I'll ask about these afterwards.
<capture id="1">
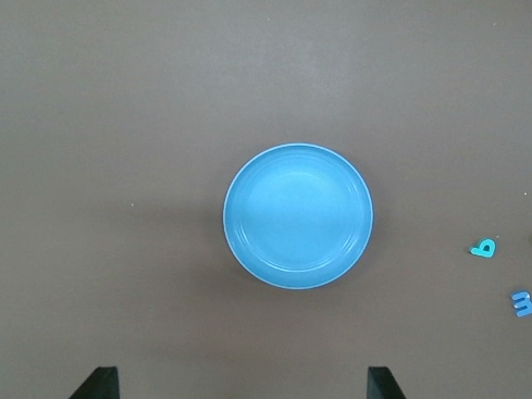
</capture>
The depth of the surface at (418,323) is 60.1 centimeters.
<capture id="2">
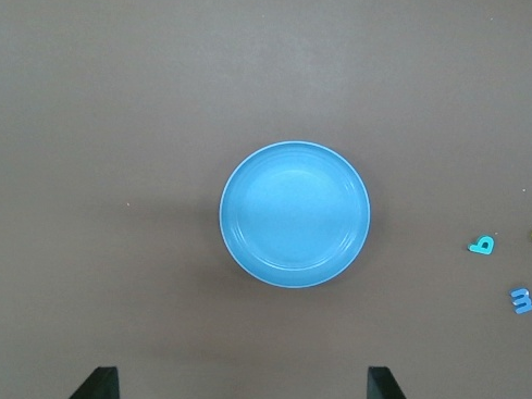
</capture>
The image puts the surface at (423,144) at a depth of 55.7 centimeters.
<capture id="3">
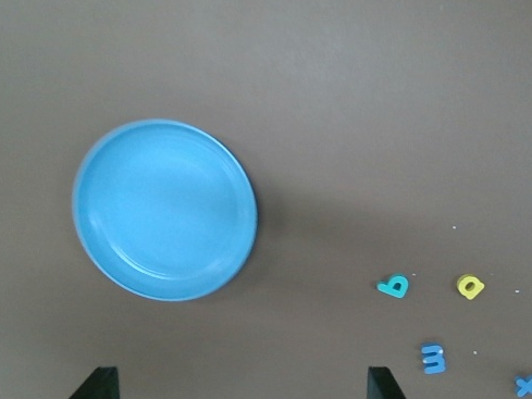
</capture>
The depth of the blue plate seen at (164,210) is 46.5 centimeters.
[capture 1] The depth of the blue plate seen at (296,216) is 57.1 centimeters.
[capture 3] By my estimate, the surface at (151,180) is 46.0 centimeters from the camera.
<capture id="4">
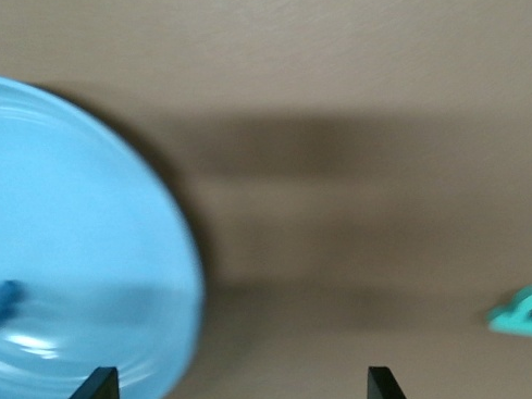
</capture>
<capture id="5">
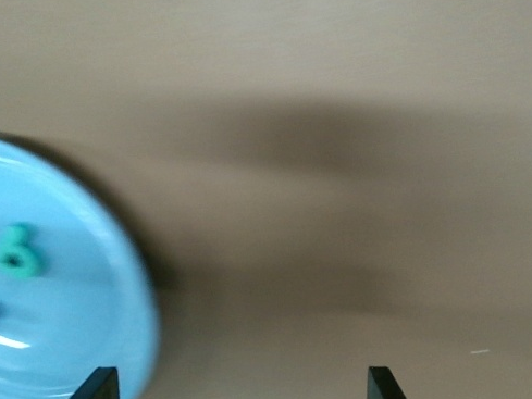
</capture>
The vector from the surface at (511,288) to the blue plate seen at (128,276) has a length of 21.0 centimeters.
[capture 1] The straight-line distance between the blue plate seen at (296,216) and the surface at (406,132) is 18.3 centimeters.
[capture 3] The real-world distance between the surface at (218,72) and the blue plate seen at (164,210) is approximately 15.8 centimeters.
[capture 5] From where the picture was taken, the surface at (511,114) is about 20.1 centimeters away.
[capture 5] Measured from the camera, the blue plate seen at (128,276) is 22.7 centimeters away.
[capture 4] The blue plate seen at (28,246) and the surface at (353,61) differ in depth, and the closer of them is the surface at (353,61).
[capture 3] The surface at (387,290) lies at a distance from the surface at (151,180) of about 28.9 centimeters.
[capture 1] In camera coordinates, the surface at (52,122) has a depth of 56.0 centimeters.
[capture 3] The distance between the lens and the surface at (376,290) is 47.7 centimeters.
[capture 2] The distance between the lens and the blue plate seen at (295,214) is 56.7 centimeters.
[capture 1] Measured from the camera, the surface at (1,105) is 55.8 centimeters away.
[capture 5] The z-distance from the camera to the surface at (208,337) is 25.4 centimeters.
